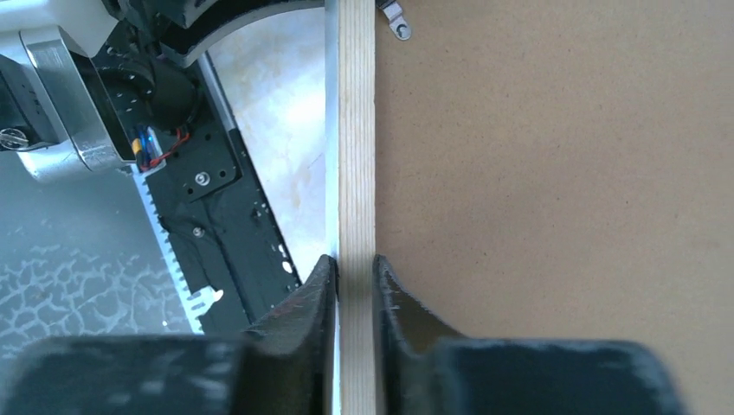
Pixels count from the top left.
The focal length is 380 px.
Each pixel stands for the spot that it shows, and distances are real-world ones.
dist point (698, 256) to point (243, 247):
13.8 in.
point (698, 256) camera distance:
8.2 in.
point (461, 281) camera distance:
7.1 in.
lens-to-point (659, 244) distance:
8.0 in.
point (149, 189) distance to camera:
15.3 in.
